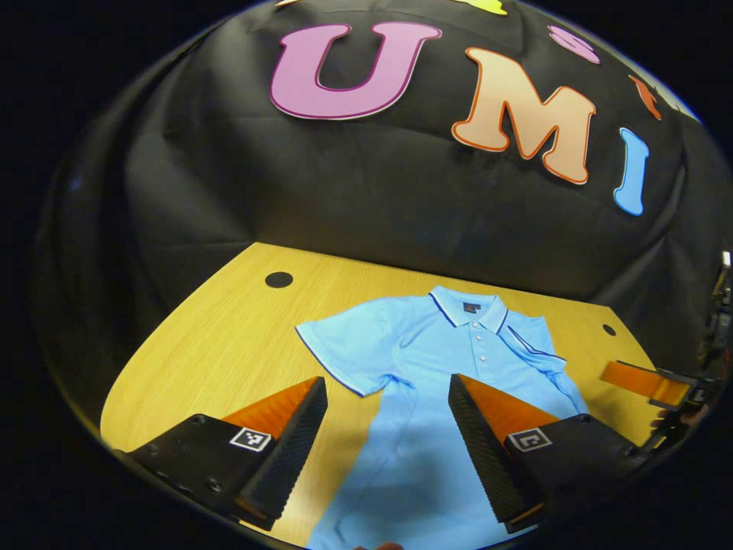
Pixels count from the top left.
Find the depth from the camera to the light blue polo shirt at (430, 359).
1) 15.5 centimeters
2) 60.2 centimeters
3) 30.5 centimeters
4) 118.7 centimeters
3
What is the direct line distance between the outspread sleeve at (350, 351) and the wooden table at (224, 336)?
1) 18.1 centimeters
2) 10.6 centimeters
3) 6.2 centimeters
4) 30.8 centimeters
1
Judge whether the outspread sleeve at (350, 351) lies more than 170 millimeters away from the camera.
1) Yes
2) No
1
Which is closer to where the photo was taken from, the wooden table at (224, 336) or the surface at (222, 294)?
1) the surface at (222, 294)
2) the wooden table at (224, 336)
2
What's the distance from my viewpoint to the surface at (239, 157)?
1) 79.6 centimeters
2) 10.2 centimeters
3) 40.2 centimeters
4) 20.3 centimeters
3
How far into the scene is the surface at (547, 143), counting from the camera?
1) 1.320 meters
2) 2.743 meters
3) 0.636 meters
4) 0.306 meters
4
